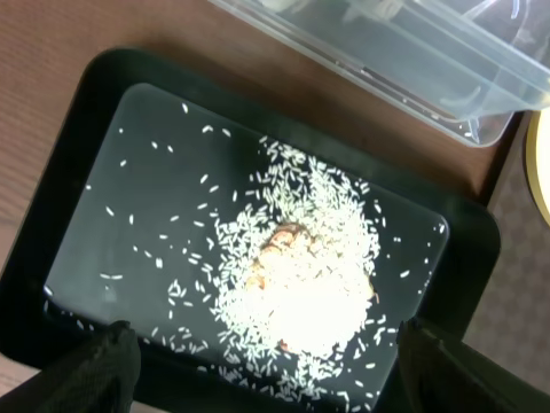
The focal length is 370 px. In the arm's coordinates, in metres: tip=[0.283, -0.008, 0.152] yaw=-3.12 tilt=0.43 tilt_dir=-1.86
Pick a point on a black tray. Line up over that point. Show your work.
Black tray: at (131, 85)
Spot straight below the gripper: (230, 246)
Offset right in the image ≈ -0.064 m
Offset up in the image ≈ 0.103 m
Image right, in the arm's axes = (cos(yaw), sin(yaw)) = (cos(-3.12), sin(-3.12)) = (-1.000, -0.022)
Image up, in the arm's axes = (-sin(yaw), cos(yaw)) = (0.022, -1.000)
Move = offset right × image right + offset up × image up = -0.064 × (-1.000, -0.022) + 0.103 × (0.022, -1.000) = (0.066, -0.102) m
New position = tip + move = (0.283, -0.008) + (0.066, -0.102) = (0.349, -0.110) m
Distance to move = √(0.066² + (-0.102)²) = 0.121 m
Lined up to begin with (within 0.02 m)? 0.121 ≥ 0.02, so no
